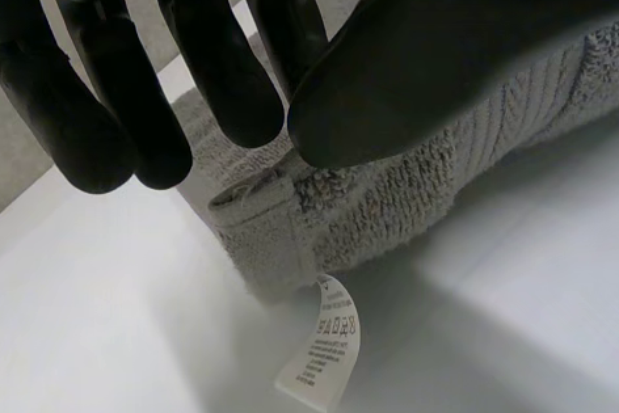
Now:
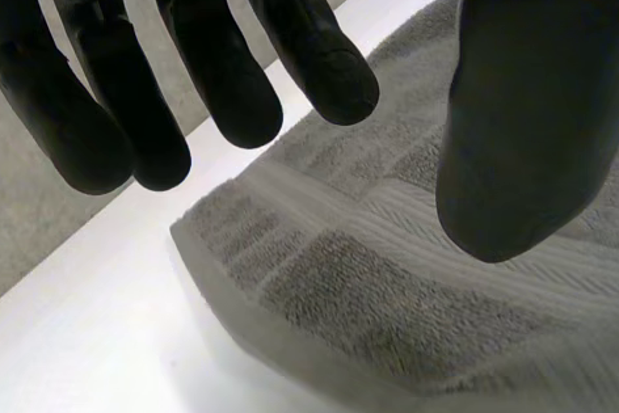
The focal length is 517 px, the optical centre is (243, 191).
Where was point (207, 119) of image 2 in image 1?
out of view
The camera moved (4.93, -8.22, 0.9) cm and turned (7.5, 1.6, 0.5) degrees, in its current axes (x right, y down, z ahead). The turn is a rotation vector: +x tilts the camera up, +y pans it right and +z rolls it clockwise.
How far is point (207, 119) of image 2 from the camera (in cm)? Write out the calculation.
Match in image 1: out of view, so can't triangulate
Estimated depth ~ 67.4 cm
